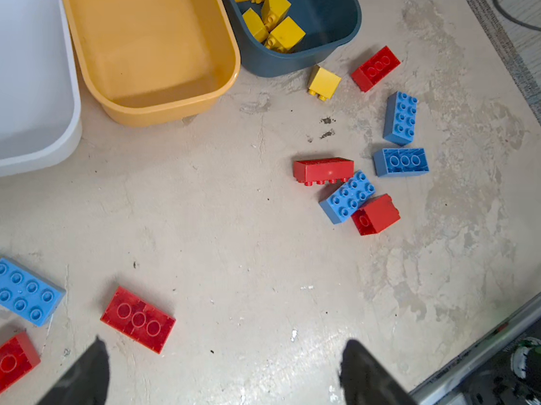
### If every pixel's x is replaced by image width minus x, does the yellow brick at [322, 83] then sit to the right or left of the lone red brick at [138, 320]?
Left.

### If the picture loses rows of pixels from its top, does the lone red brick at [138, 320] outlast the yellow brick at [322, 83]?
Yes.

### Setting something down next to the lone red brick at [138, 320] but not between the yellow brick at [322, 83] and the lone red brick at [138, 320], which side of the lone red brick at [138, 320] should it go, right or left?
Left.

